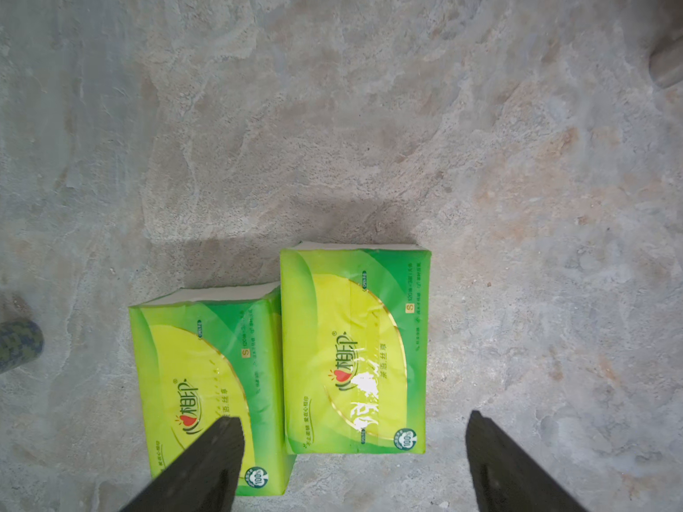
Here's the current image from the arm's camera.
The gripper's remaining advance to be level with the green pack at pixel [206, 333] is 8.8 cm.
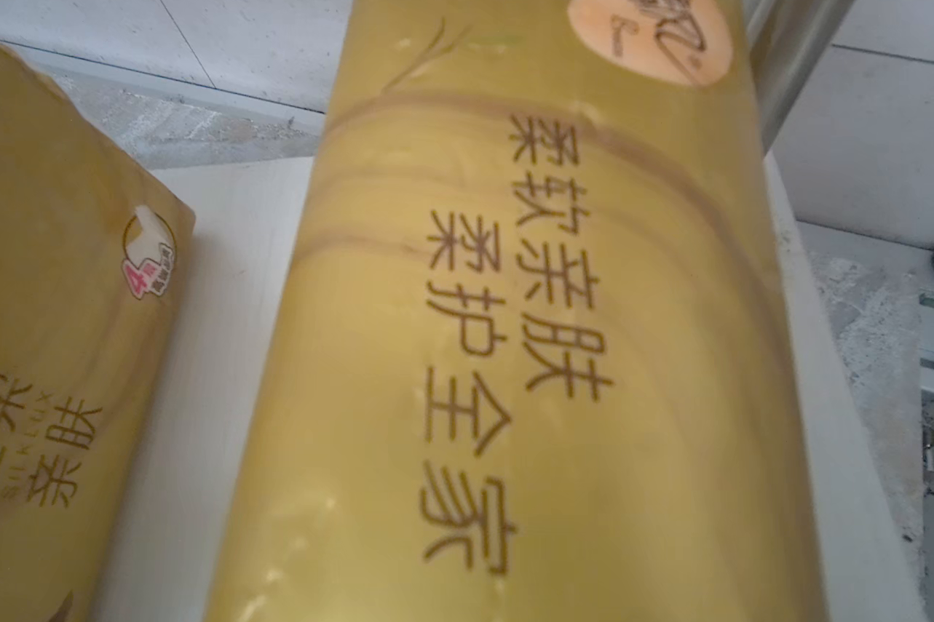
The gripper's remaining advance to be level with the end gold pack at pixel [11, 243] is 3.7 cm.
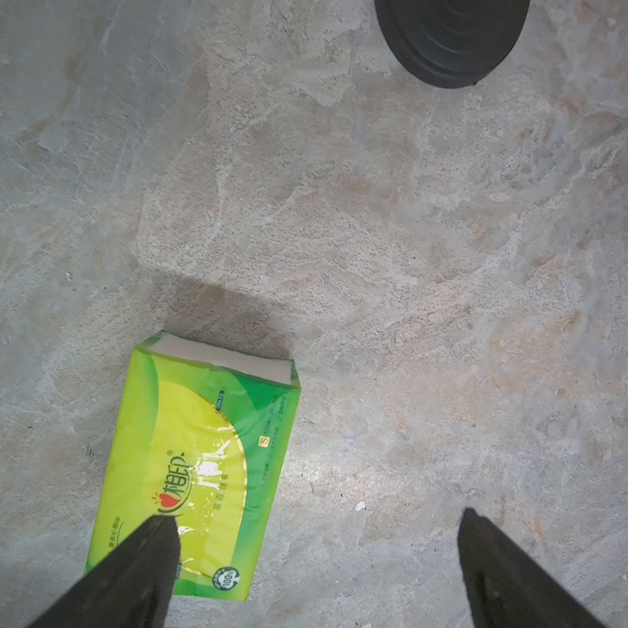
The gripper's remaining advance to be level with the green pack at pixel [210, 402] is 9.1 cm.
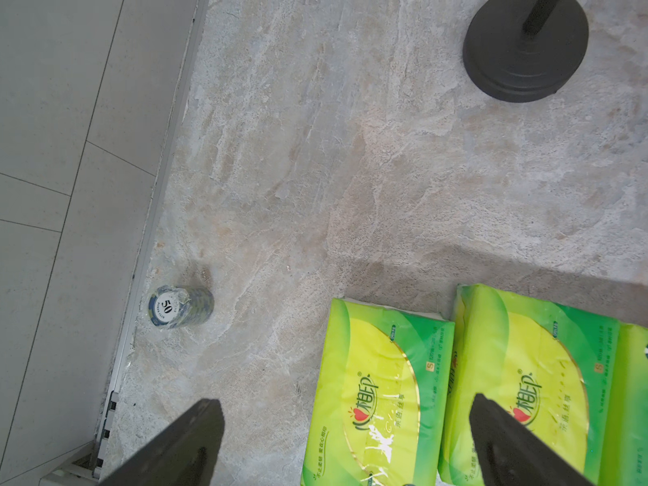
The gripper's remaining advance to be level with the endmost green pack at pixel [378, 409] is 6.3 cm.
